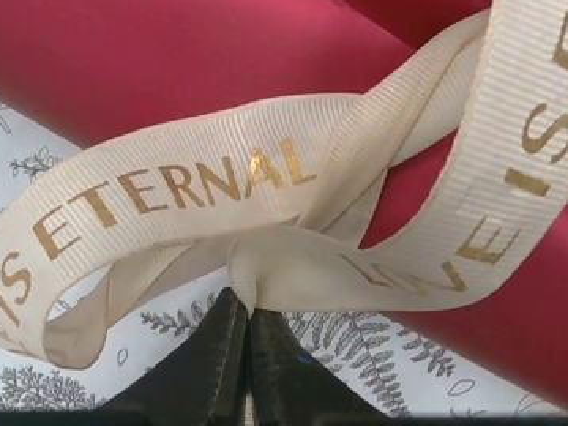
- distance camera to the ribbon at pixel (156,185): 12 cm
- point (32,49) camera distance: 13 cm
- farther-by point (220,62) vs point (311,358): 3 cm
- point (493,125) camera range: 10 cm
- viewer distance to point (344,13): 13 cm
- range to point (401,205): 13 cm
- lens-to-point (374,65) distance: 13 cm
